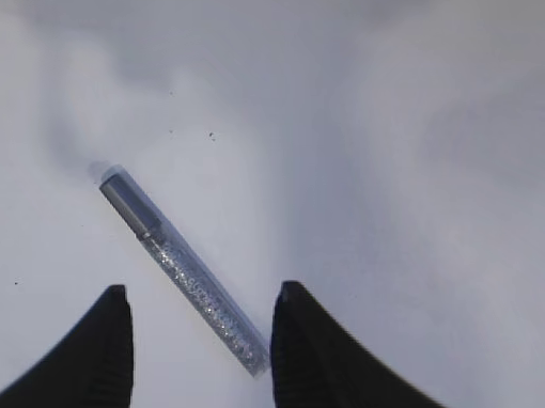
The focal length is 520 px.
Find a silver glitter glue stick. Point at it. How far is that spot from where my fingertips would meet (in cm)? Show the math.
Where the fingertips would meet: at (200, 298), depth ~ 12.1 cm
Silver glitter glue stick: at (156, 235), depth ~ 24.9 cm
Forward = object depth - fingertip depth = 24.9 - 12.1 = 12.8 cm
Right of the fingertips ~ -2.2 cm
Down from the fingertips ~ -0.3 cm
Straight-line distance = sqrt(forward**2 + right**2 + down**2) = sqrt(12.8**2 + (-2.2)**2 + (-0.3)**2) = 13.0 cm
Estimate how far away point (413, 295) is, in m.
0.275
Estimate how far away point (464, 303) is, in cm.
27.8
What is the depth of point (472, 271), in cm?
27.3
